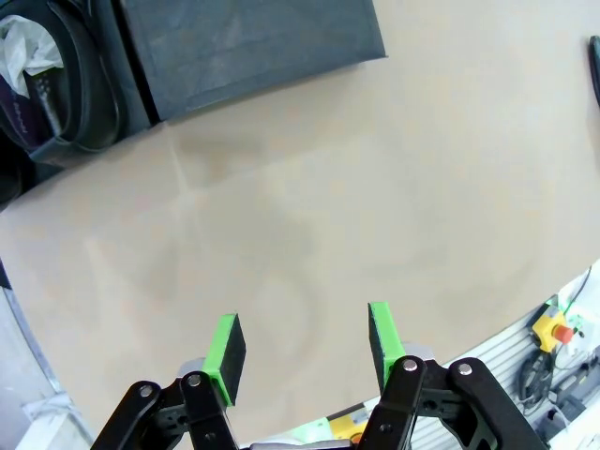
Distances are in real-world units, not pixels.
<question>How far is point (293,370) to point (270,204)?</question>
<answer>About 19.8 centimetres</answer>
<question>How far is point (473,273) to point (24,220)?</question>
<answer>About 56.0 centimetres</answer>
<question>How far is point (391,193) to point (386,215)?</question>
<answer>About 2.5 centimetres</answer>
